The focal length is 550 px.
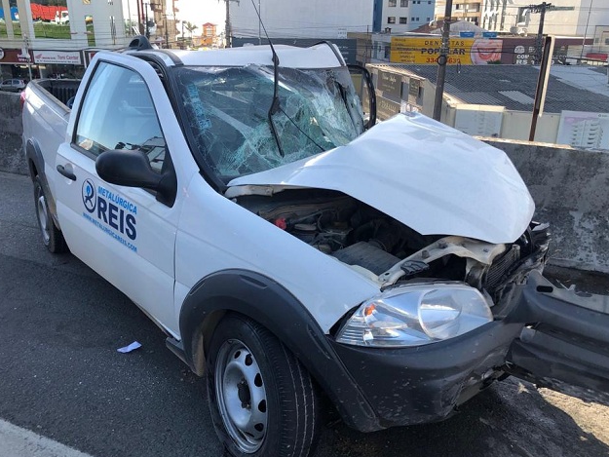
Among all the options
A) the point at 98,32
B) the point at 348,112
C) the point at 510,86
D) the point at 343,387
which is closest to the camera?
the point at 343,387

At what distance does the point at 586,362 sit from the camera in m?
2.12

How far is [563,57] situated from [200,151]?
59532mm

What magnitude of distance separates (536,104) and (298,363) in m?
5.77

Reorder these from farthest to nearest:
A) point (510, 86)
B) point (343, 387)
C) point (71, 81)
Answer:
point (510, 86), point (71, 81), point (343, 387)

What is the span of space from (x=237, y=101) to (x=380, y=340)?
1764 mm

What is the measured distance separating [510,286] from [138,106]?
7.70 feet

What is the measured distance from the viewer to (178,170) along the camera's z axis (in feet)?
9.24

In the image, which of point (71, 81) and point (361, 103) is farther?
point (71, 81)

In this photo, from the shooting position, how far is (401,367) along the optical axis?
6.72 feet

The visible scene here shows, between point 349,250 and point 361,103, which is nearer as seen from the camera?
point 349,250

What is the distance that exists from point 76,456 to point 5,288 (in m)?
2.42

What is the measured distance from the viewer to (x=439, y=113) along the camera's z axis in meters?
24.7

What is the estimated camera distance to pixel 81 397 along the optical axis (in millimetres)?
3194

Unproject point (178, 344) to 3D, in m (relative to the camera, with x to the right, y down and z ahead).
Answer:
(-0.68, 0.63, 2.95)

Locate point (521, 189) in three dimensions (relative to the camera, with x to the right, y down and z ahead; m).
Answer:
(1.19, -0.21, 2.98)

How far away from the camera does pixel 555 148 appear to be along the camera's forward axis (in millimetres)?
5135

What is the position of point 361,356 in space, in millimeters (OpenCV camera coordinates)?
(217, 491, 2089)

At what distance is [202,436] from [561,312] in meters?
1.90

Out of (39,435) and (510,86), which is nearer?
(39,435)

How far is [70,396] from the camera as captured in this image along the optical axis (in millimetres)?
3202

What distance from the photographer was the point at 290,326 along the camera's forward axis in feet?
7.21

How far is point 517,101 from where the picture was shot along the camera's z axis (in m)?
32.3
